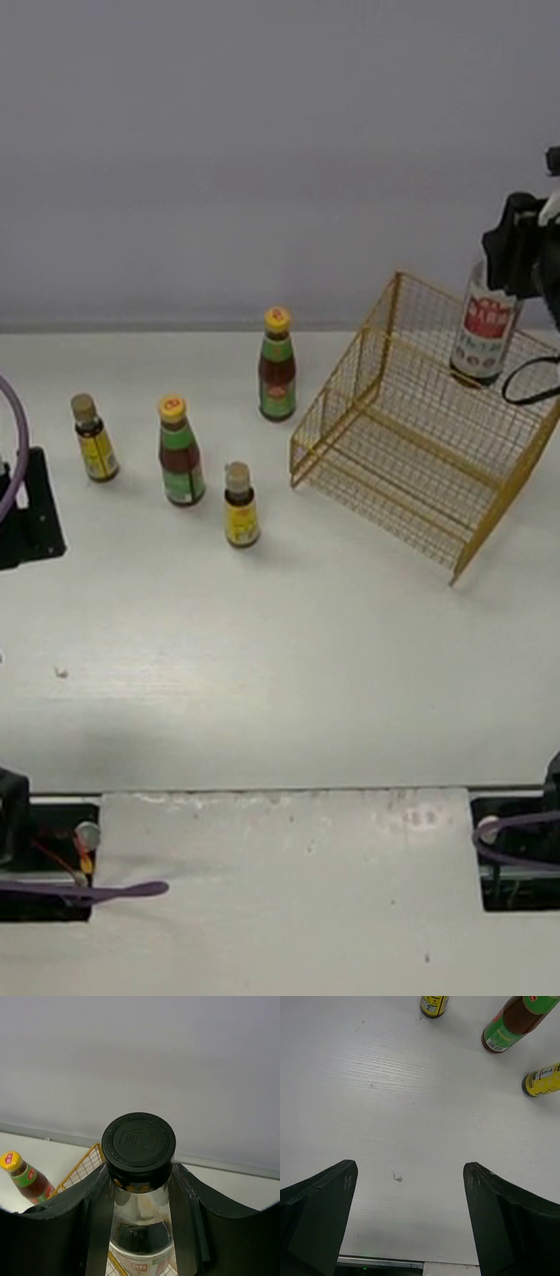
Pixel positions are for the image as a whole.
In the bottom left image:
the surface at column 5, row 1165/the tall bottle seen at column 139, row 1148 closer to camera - The tall bottle seen at column 139, row 1148.
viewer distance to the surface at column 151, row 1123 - 10.2 cm.
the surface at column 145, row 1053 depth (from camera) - 38.6 cm.
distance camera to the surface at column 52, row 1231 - 5.0 cm.
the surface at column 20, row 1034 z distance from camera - 41.2 cm.
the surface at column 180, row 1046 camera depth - 36.1 cm.
